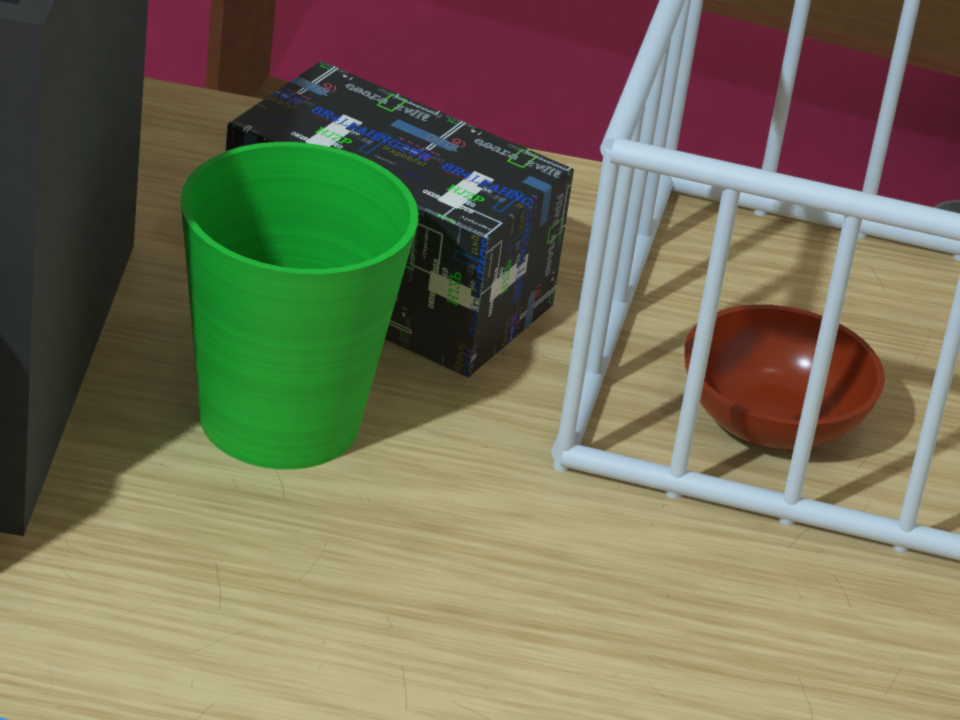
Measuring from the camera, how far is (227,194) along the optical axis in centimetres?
121.5

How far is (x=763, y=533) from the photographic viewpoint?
4.006 ft

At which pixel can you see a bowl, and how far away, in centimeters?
(777, 375), 129.9 centimeters

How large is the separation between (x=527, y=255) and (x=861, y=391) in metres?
0.147

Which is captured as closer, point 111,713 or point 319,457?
point 111,713

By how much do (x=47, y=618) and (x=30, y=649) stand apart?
0.018 m

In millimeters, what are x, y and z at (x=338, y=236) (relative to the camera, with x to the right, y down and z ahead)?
(-56, -49, 1233)

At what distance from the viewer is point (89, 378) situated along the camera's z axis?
4.109 ft

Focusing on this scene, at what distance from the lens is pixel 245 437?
3.971ft

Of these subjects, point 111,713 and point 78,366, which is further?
point 78,366

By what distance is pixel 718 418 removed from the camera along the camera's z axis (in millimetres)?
1250

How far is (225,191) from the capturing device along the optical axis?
1.213 meters

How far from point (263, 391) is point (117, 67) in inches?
5.48

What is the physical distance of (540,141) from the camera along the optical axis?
3208 mm

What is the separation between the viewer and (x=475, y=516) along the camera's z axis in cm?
120.9

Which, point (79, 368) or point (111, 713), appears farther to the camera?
point (79, 368)

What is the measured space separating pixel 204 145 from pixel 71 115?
0.913ft

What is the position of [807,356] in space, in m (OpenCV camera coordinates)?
(0.136, -0.001, 1.299)
